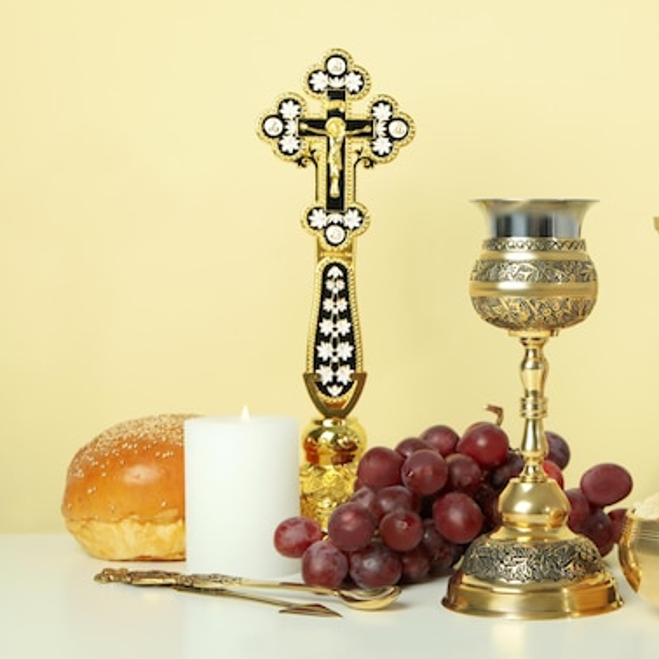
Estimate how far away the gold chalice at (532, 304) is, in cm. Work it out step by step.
Opposite edges: (532, 200), (530, 618)
Real size ≈ 24.9 cm
Apparent size = sqrt((532 - 530)^2 + (618 - 200)^2) = 418 px
Focal length ≈ 2480 px
Distance = focal length * real size / apparent size = 2480 * 24.9 / 418 = 147.7 cm
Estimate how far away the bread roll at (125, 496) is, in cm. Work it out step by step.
Opposite edges: (129, 420), (129, 561)
Real size ≈ 9.3 cm
Apparent size = 561 - 420 = 141 px
Distance = focal length * real size / apparent size = 2480 * 9.3 / 141 = 163.6 cm
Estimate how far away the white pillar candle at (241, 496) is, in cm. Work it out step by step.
Opposite edges: (241, 414), (241, 577)
Real size ≈ 10.3 cm
Apparent size = 577 - 414 = 163 px
Distance = focal length * real size / apparent size = 2480 * 10.3 / 163 = 156.7 cm
